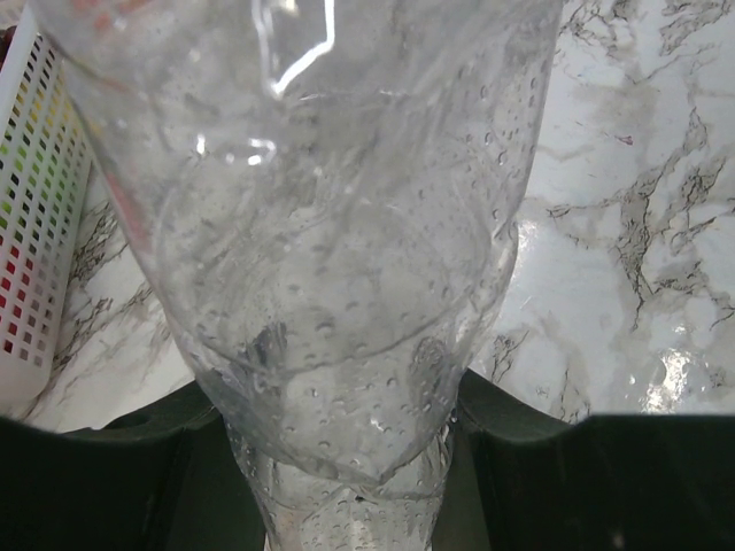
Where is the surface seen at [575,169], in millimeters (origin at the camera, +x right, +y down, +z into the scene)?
(128, -70, 280)

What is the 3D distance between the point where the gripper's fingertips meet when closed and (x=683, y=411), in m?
0.172

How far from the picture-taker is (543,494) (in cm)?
4.8

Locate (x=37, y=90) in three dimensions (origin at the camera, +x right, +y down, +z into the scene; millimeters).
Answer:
(-216, -124, 288)

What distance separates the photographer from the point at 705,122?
10.88 inches

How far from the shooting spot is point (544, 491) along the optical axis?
48 mm

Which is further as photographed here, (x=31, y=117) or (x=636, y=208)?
(x=31, y=117)

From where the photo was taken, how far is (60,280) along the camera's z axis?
0.302 meters

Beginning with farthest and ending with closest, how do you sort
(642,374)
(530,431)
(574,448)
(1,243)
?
(1,243), (642,374), (530,431), (574,448)

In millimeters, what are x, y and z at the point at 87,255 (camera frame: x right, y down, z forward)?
(-208, -19, 328)

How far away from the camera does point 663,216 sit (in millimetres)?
255

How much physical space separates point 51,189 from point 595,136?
36.2 cm

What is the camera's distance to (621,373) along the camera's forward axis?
22.3 cm

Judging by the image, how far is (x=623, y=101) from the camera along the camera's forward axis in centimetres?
29.5

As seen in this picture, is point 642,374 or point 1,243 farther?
point 1,243

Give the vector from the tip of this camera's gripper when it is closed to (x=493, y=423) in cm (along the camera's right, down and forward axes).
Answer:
(2.6, 0.4, -7.6)

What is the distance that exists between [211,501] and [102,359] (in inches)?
10.04

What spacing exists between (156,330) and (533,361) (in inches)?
9.04

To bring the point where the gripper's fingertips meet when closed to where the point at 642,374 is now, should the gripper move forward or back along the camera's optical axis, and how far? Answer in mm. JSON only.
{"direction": "forward", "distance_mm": 72}

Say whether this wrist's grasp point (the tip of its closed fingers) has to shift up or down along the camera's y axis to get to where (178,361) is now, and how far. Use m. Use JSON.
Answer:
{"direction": "down", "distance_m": 0.031}

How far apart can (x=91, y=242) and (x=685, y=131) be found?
41.3 centimetres

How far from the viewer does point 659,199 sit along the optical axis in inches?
10.23

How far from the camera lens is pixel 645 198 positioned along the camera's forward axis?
0.262 m

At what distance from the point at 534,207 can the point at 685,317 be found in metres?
0.099

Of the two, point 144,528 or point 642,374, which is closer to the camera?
point 144,528

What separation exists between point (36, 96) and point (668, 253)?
0.395 meters

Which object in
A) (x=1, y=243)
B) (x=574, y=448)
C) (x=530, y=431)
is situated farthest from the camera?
(x=1, y=243)
